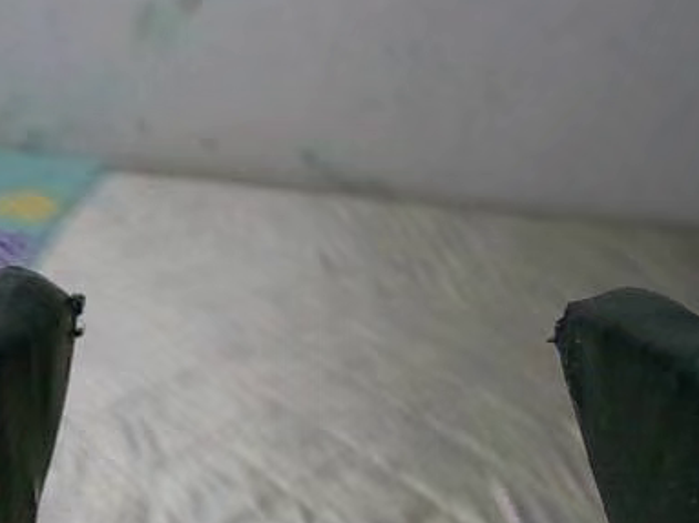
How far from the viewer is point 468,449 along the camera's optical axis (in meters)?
0.738

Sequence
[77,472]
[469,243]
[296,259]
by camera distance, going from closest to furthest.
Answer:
1. [77,472]
2. [296,259]
3. [469,243]

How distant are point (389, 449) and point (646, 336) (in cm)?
65.0

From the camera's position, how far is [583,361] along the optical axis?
0.103 m

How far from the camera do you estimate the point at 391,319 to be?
3.102ft

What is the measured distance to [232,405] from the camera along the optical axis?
73.4 centimetres

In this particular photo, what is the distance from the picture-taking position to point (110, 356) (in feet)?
2.541

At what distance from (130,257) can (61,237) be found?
0.110 m

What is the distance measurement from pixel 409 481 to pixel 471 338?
0.297 metres

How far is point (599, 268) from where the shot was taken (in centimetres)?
120.9

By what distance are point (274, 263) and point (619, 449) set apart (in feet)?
3.140

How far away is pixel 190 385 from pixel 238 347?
0.092m

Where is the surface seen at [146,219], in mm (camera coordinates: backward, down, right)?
(-1109, -63, -307)

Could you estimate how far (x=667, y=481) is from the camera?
8.2 cm

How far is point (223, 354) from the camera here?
32.01 inches

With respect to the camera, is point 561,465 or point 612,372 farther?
point 561,465

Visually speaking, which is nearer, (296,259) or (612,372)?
(612,372)

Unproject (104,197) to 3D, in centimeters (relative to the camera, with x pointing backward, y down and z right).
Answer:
(-115.5, -10.1, -38.8)

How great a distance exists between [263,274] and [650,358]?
93.2 centimetres

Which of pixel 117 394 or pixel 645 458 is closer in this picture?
pixel 645 458

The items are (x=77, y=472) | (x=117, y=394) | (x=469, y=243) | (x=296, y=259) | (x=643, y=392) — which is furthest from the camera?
(x=469, y=243)

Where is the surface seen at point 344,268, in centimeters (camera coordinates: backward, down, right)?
(-105.8, 1.1, -0.9)

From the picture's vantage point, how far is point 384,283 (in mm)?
1035
